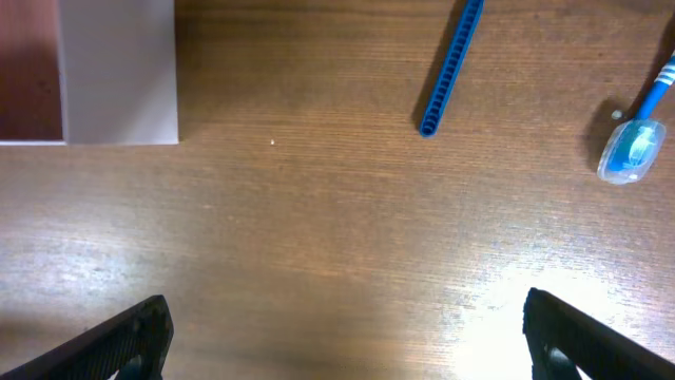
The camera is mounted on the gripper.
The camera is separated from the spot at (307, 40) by 23 cm.
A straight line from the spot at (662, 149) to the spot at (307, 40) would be 24 cm long.
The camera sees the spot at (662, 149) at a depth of 21 cm.
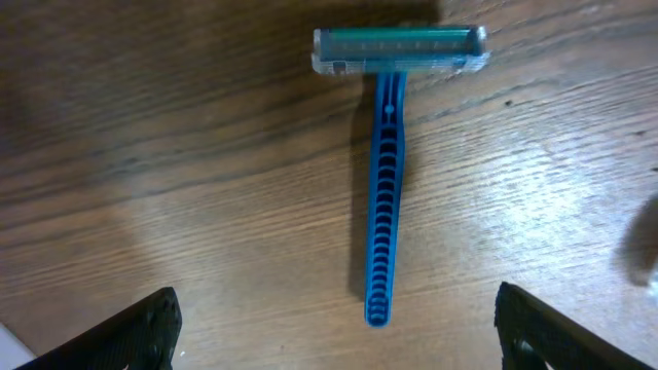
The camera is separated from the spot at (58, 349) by 6 cm.
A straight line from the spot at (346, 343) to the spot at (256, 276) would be 6 cm long.
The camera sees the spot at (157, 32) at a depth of 10 cm.
